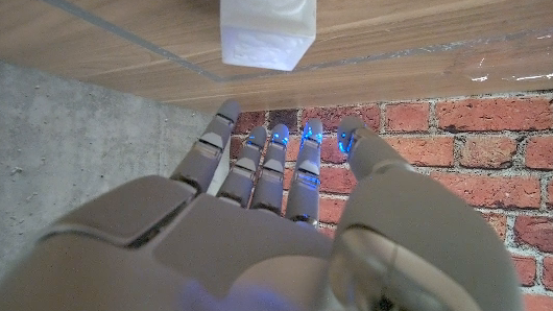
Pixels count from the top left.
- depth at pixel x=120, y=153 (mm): 479
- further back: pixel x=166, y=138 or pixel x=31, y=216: pixel x=166, y=138
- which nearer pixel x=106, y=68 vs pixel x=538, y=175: pixel x=106, y=68
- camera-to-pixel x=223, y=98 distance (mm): 511
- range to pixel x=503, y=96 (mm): 433
